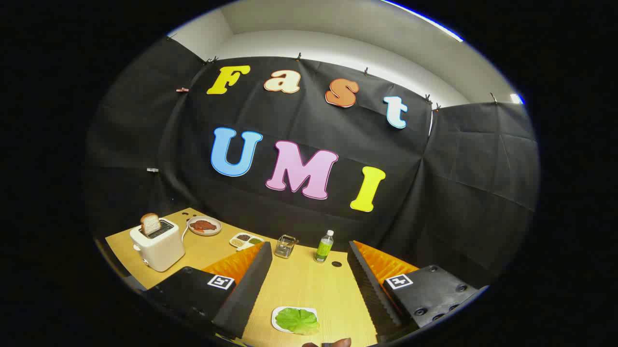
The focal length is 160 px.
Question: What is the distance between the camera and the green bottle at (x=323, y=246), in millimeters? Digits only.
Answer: 668

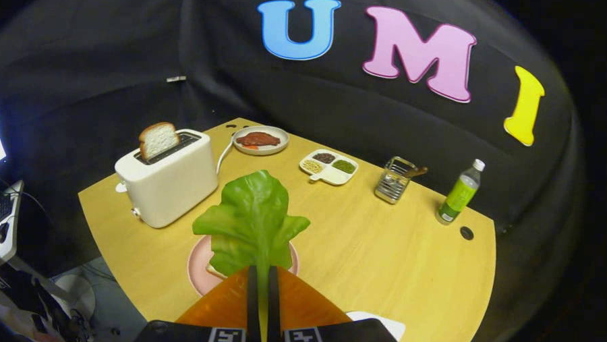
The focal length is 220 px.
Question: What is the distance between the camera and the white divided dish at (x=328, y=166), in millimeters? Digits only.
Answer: 654

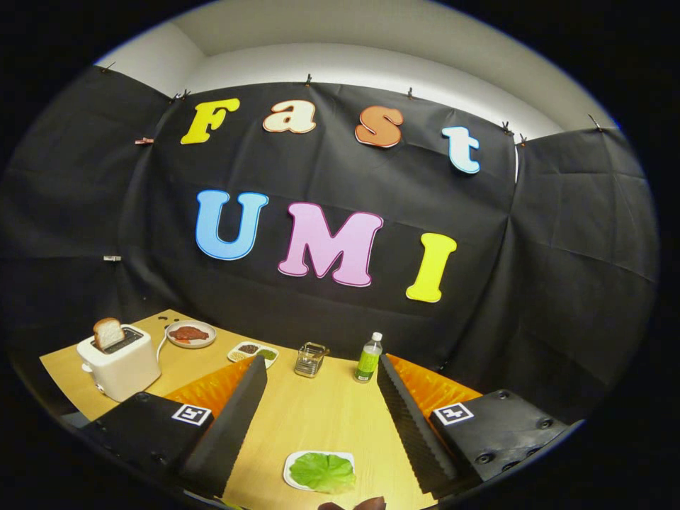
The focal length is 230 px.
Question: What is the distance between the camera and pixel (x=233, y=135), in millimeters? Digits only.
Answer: 826

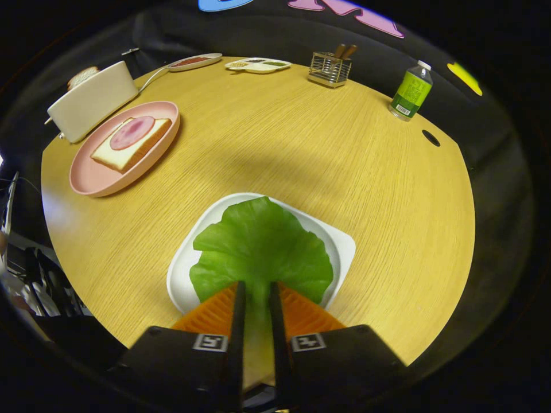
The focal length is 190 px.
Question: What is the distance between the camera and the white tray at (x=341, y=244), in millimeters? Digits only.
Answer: 170

